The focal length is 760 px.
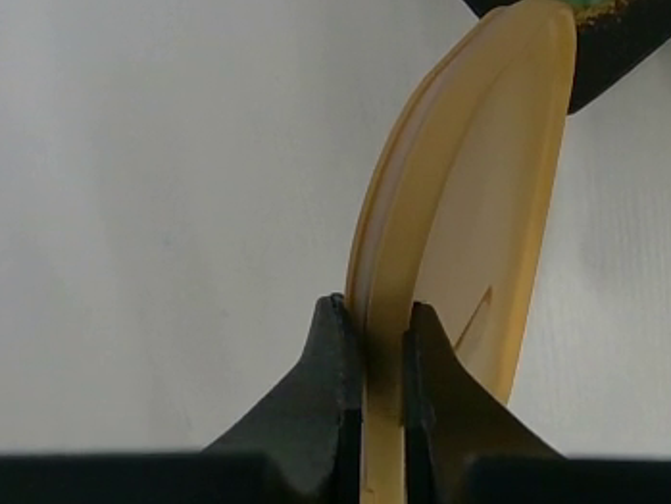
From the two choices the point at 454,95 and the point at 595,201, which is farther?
the point at 595,201

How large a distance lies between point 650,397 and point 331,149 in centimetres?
18.7

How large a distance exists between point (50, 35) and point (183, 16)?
0.330ft

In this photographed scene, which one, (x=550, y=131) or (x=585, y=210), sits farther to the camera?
(x=585, y=210)

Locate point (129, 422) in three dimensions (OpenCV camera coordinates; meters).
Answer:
(-0.136, 0.113, 0.519)

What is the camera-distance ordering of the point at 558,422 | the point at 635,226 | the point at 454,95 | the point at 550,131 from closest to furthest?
1. the point at 454,95
2. the point at 550,131
3. the point at 635,226
4. the point at 558,422

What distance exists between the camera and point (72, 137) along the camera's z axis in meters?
0.458

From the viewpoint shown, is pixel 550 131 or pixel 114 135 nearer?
pixel 550 131

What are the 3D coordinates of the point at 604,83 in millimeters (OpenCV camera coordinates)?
(101, -63, 273)

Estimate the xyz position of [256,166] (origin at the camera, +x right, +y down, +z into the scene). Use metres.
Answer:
(-0.040, -0.045, 0.395)

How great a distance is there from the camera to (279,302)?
1.370 feet

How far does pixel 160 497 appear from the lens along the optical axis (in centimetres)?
3.5

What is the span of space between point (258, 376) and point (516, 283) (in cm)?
22.8

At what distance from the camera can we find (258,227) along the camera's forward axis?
0.408 metres

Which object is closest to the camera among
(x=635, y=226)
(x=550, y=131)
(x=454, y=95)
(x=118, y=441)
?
(x=454, y=95)

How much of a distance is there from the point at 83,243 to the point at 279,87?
0.614ft

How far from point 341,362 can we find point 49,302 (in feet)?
1.487

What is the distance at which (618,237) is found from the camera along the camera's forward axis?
31.0 centimetres

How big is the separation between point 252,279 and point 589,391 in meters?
0.188

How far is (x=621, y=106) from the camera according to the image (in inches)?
11.50

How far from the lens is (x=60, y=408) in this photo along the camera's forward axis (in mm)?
555

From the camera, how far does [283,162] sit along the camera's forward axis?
38.5 cm

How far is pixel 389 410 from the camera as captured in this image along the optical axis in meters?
0.135
